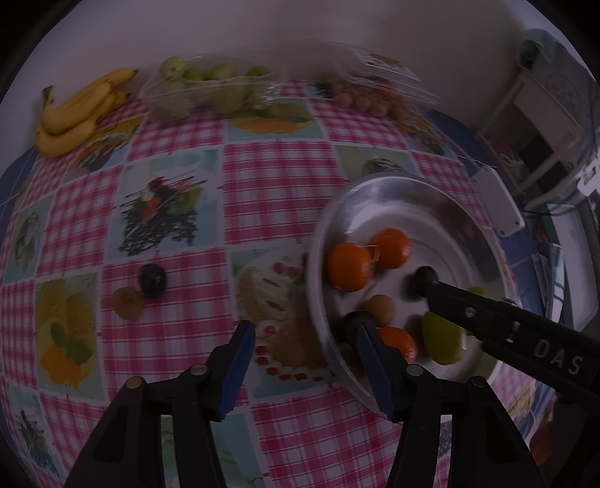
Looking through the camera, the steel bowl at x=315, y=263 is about 0.16 metres away.
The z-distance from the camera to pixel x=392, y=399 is 0.06 metres.
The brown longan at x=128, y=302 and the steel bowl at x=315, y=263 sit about 0.14 metres from each other.
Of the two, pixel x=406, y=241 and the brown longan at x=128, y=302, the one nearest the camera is the brown longan at x=128, y=302.
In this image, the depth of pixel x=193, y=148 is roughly 0.21 metres.
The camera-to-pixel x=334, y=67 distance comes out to 0.23 metres.
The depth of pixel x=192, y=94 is 0.19 metres.
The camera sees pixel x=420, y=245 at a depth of 0.22 metres.
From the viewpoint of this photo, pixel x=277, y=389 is 0.15 metres away.
